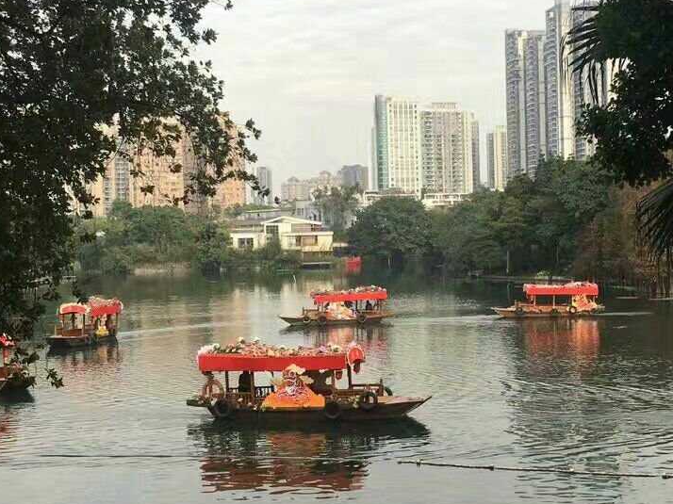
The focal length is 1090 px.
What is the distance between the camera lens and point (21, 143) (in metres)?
12.9

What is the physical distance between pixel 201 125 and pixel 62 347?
151 feet

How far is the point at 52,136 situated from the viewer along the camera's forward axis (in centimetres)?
1310

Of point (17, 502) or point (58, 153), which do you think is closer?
point (58, 153)

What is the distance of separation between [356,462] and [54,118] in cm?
1756

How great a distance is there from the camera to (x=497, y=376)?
44.4 m

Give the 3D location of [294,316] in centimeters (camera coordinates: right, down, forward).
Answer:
(-290, 449, 7658)

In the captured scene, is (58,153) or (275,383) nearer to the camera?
(58,153)

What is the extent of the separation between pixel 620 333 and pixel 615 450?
30202 mm

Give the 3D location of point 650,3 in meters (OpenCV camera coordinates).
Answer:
(3.29, -2.61, 11.22)

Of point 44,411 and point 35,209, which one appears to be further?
point 44,411

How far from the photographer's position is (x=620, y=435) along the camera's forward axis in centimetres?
3070

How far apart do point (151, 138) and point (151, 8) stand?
170 centimetres

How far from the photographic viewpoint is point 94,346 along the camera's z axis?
60024 millimetres

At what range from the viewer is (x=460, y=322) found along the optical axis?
69193mm

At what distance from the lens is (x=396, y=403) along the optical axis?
32918 millimetres

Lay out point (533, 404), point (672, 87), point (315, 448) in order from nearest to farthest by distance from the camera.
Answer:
point (672, 87) → point (315, 448) → point (533, 404)

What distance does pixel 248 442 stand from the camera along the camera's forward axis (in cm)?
3181

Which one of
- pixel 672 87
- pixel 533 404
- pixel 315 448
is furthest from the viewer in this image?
pixel 533 404

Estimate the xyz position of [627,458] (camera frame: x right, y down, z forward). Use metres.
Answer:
(7.48, 5.32, 27.51)

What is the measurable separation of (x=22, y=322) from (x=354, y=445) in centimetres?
1829

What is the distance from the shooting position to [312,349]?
34688 mm

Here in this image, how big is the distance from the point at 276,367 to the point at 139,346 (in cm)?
2801
